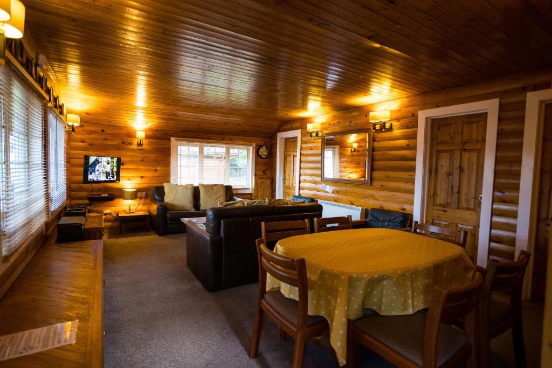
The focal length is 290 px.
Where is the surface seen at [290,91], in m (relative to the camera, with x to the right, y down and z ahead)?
(0.21, -1.33, 4.19)

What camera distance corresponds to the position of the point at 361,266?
1735 millimetres

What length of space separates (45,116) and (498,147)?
4.75 m

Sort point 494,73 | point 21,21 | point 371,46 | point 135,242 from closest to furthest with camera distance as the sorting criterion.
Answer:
1. point 21,21
2. point 371,46
3. point 494,73
4. point 135,242

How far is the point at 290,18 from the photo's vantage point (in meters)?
2.12

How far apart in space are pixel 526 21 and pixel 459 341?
2262 mm

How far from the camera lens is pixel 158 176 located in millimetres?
6605

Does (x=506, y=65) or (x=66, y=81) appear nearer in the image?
(x=506, y=65)

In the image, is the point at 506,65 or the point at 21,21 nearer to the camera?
the point at 21,21

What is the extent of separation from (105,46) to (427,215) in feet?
14.1

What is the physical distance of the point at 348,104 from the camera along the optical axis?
4898mm

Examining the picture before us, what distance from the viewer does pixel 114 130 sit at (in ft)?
19.9

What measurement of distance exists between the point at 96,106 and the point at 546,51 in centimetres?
611

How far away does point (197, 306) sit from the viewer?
2799 millimetres

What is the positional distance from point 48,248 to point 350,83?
3.67 meters

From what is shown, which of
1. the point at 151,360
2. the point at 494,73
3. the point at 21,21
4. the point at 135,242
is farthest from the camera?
the point at 135,242

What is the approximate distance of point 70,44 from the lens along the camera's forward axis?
2631mm

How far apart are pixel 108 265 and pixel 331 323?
3378 millimetres

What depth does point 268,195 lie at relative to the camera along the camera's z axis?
7797 millimetres

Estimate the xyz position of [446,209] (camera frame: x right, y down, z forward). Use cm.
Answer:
(227, 34, 389)

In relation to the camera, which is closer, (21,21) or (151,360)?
(21,21)

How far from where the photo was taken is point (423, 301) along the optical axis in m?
1.76

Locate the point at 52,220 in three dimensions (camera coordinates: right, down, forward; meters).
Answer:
(-2.49, 0.40, 3.24)
